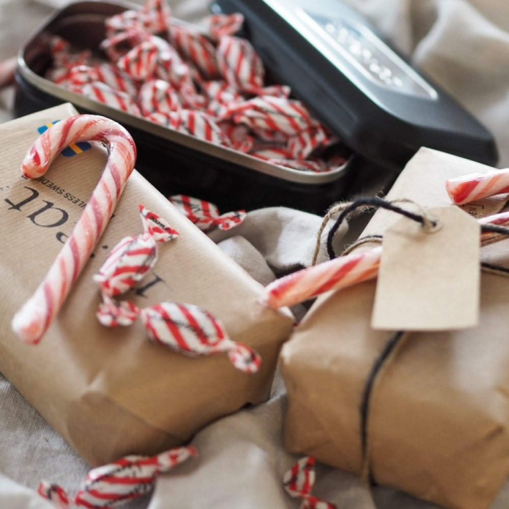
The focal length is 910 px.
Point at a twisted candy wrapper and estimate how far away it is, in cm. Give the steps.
Location: (196, 333)
Endpoints: (142, 310), (261, 362)
Size in pixels = √((261 - 142)² + (362 - 310)²) = 130 px
Actual size ≈ 5.6 cm
Distance from the camera = focal length × actual size / size in pixels = 910 × 5.6 / 130 = 39.2 cm
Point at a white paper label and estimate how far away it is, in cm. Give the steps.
Location: (429, 275)
Endpoints: (403, 329), (461, 209)
Size in pixels = √((461 - 403)² + (329 - 209)²) = 133 px
Actual size ≈ 5.7 cm
Distance from the camera = focal length × actual size / size in pixels = 910 × 5.7 / 133 = 39.0 cm
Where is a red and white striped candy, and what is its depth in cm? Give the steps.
Location: (88, 219)
Endpoints: (36, 342), (101, 116)
Size in pixels = √((101 - 36)² + (342 - 116)²) = 235 px
Actual size ≈ 11.2 cm
Distance from the camera = focal length × actual size / size in pixels = 910 × 11.2 / 235 = 43.4 cm
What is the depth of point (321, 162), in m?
0.617
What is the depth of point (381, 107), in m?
0.562
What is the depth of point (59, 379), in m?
0.399
